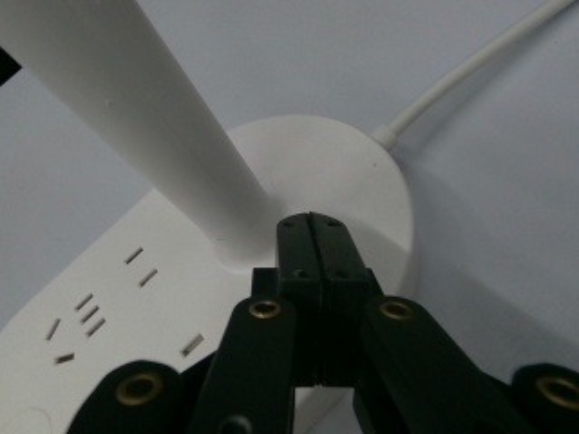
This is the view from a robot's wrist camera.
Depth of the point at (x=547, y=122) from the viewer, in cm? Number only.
15
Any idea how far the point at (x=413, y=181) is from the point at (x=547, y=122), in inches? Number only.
2
